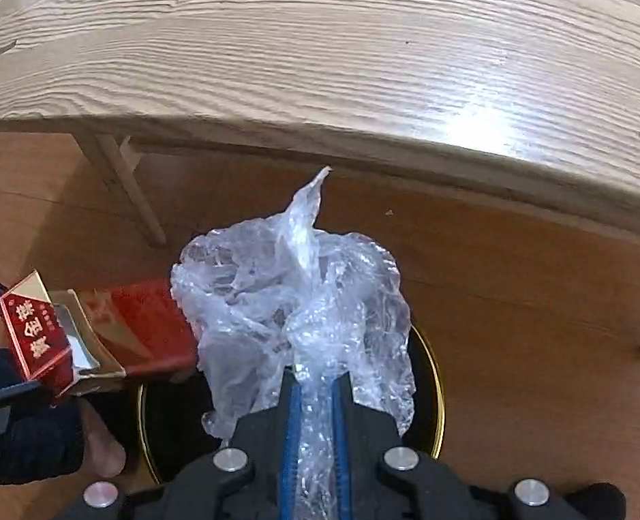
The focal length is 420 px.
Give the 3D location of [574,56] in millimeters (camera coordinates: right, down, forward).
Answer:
(116, -95, 150)

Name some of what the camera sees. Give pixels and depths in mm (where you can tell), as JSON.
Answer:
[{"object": "carton", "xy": [97, 334], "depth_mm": 164}, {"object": "bin", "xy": [424, 375]}, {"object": "crumpled clear plastic bag", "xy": [295, 322]}]

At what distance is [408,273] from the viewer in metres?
0.582

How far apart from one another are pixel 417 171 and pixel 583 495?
500 mm

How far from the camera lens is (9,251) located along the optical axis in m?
0.774

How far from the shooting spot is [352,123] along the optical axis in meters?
0.152

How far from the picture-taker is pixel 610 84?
0.141 metres

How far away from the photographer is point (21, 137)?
94.5cm

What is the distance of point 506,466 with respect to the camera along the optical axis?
455 mm

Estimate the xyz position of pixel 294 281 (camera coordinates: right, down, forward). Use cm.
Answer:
(-0.8, 0.7, 13.0)

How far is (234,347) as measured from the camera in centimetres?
13.9

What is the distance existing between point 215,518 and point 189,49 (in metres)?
0.210

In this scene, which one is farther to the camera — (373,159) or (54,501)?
(54,501)

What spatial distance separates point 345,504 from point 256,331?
74mm

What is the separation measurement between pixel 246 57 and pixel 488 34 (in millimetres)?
113

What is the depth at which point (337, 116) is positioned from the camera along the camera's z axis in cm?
15.4

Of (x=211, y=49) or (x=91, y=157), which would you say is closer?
(x=211, y=49)

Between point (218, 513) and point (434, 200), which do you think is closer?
point (218, 513)
